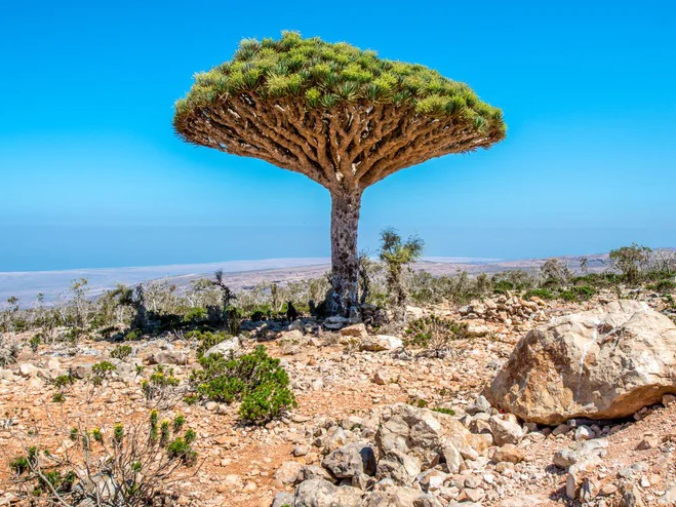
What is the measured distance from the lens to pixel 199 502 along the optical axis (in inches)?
147

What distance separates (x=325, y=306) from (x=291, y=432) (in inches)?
259

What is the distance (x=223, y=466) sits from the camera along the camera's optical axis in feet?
14.3

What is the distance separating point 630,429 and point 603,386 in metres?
0.36

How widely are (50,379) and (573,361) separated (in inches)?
251

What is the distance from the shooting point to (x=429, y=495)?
3116 mm

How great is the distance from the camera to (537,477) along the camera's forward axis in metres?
3.26

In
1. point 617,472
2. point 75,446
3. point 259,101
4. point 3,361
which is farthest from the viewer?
point 259,101

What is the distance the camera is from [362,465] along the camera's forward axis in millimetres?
3775

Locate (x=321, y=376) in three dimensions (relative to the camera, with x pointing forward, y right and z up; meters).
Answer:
(6.86, -0.21, -1.69)

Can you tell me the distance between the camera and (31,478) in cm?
371

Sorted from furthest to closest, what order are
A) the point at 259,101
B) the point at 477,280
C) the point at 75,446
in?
the point at 477,280 > the point at 259,101 > the point at 75,446

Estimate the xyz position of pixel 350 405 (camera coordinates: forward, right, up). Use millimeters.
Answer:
(5703, 152, -1750)

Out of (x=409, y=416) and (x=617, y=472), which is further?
(x=409, y=416)

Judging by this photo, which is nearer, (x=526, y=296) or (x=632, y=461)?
(x=632, y=461)

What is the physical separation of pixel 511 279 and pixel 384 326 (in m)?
10.9

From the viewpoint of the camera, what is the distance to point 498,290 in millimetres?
13951

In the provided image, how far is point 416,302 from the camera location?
14090mm

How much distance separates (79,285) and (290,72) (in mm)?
7720

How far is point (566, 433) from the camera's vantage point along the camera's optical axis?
3.90m

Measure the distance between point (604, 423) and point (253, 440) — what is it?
3.17 meters

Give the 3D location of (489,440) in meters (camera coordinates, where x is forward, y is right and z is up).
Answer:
(3.98, 1.24, -1.53)

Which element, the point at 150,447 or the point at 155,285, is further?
the point at 155,285
